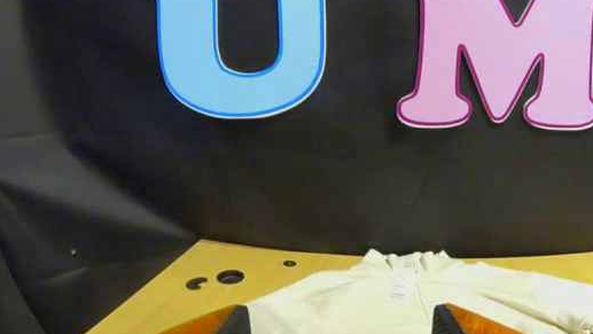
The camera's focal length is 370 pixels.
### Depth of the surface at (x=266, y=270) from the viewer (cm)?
about 71.6 centimeters

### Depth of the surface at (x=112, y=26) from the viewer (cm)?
about 58.3 centimeters

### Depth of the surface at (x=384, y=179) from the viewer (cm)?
about 61.6 centimeters

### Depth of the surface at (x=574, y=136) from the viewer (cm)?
about 48.6 centimeters

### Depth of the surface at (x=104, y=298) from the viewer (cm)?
about 78.2 centimeters

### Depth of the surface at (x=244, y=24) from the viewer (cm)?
about 53.5 centimeters

